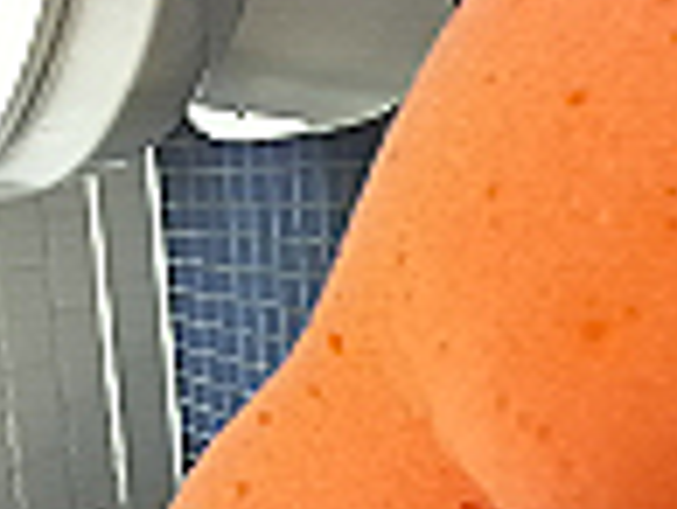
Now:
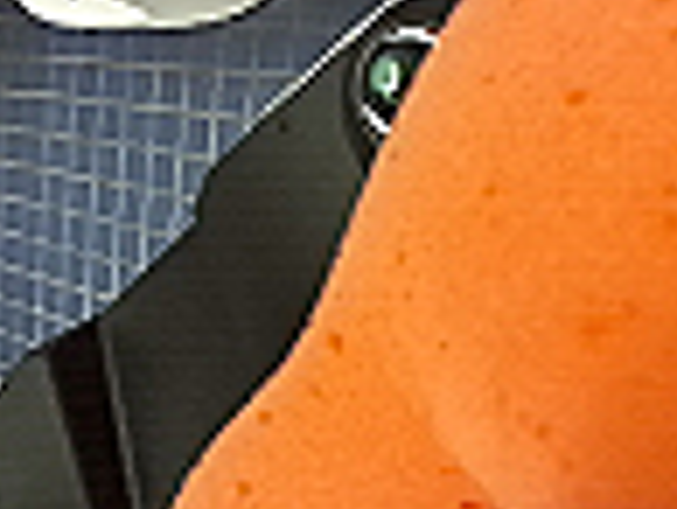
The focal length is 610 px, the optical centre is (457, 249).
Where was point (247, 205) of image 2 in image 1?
hidden
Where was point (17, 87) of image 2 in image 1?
[201, 199]
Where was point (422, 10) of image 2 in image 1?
hidden
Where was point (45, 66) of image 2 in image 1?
[222, 178]
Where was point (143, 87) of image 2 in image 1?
[308, 187]
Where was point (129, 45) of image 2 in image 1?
[291, 151]
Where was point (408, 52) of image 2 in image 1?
hidden
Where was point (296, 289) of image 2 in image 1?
hidden
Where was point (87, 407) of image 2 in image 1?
hidden
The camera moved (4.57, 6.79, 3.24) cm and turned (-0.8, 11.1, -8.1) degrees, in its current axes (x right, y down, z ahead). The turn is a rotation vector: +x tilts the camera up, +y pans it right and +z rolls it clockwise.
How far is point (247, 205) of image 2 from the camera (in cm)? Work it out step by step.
In image 1: hidden, so can't triangulate
Depth ≈ 33.2 cm
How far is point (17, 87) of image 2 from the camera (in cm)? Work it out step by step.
In image 1: (201, 199)
Lens distortion: small
Corrected for the turn = (201, 199) rotated by (0.8, -11.1, 8.1) degrees = (59, 136)
Parallax in y = 136 - 87 = 49 px
Pixels from centre = 136 - 249 = -113 px
Depth = (focal length × move down - pixels from centre × move ahead) / parallax = (610 × 6.79 - (-113) × 3.24) / 49 = (4141.9 - (-366.12)) / 49 = 4508.02 / 49 = 92.0 cm
